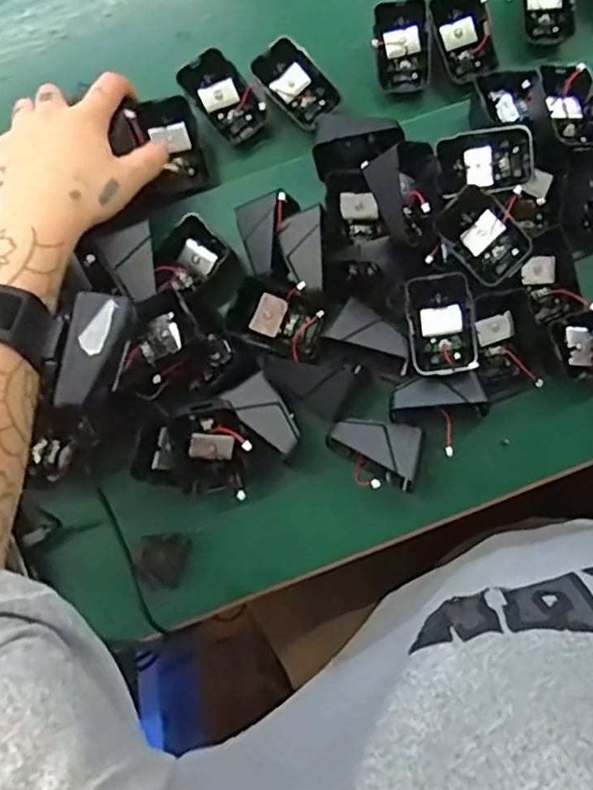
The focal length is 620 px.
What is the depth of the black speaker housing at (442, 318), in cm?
44.0
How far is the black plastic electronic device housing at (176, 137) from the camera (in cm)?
49.5
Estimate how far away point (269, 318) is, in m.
0.430
